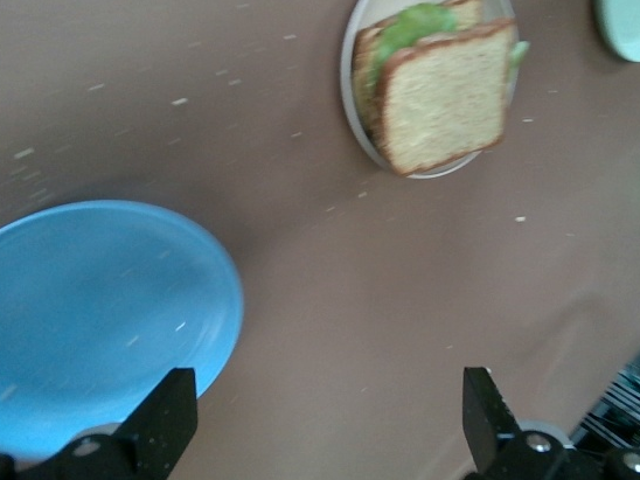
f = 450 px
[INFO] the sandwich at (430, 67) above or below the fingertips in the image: above
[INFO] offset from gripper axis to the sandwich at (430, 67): 6.5 centimetres right / 15.4 centimetres up
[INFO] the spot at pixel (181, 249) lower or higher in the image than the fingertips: higher
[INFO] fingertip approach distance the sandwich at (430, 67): 20.4 centimetres
